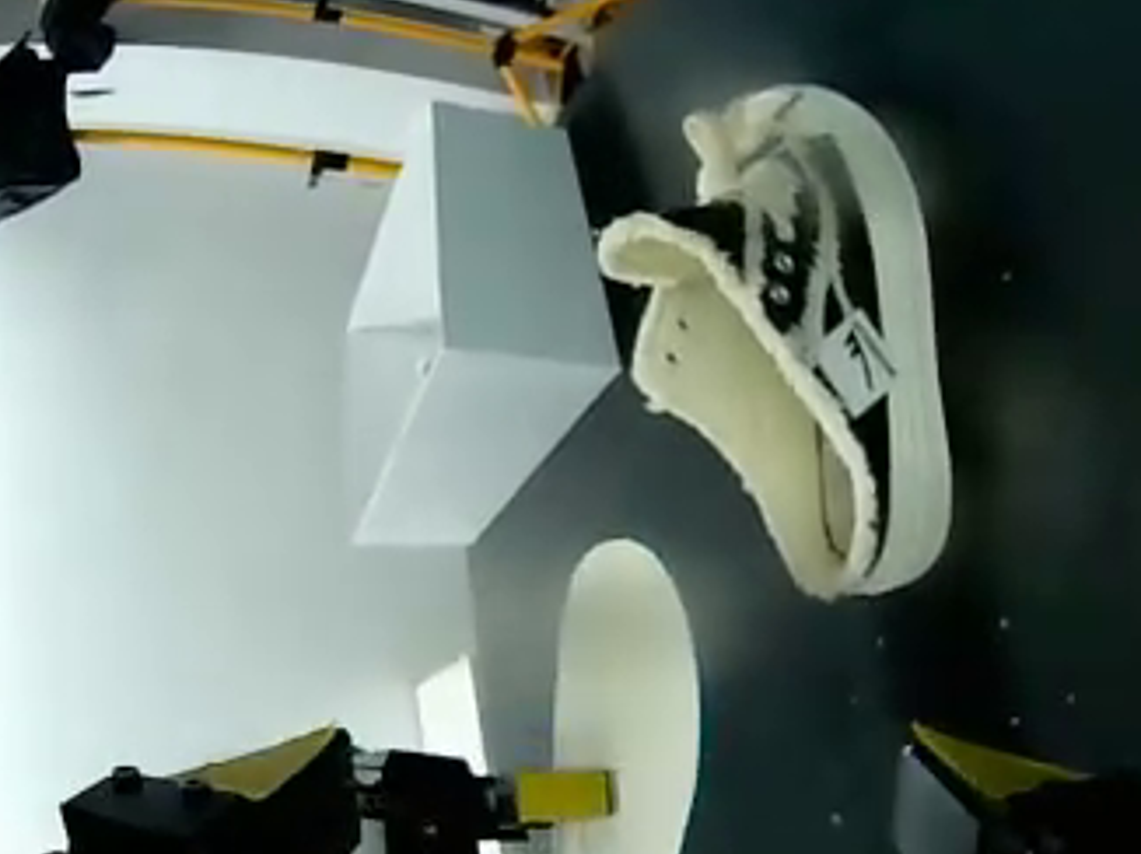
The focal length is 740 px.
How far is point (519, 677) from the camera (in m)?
0.713
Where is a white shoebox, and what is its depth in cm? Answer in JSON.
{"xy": [481, 344], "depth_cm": 50.1}
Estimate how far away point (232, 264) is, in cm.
166.1
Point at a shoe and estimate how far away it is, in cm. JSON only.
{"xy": [785, 337], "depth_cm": 27.0}
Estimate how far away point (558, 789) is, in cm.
29.8
